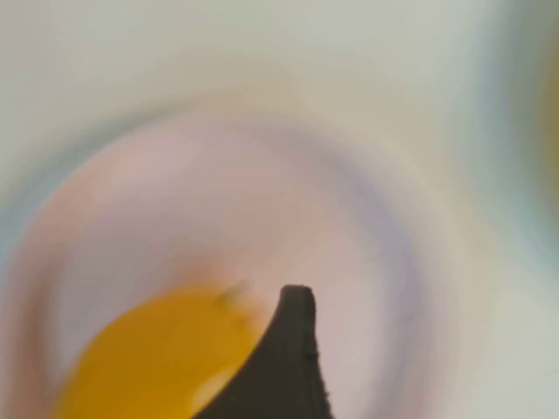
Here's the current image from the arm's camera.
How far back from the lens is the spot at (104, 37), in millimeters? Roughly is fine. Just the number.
210

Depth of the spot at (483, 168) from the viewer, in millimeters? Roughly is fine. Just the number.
207

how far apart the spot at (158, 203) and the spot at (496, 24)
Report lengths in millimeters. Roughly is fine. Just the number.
147

